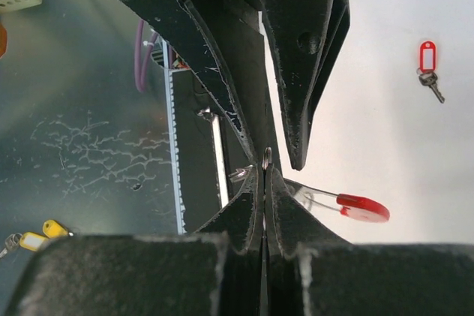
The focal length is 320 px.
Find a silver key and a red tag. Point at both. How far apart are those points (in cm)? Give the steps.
Silver key: pixel (12, 241), depth ≈ 49.3 cm
Red tag: pixel (427, 47), depth ≈ 48.4 cm
Offset across the image ≈ 70.0 cm
Depth offset = 49.3 - 48.4 = 0.9 cm
Total distance = √(offset across the image² + depth offset²) = √(70.0² + 0.9²) = 70.0 cm
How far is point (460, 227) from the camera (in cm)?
43.4
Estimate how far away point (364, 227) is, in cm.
44.9
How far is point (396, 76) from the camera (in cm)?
49.2
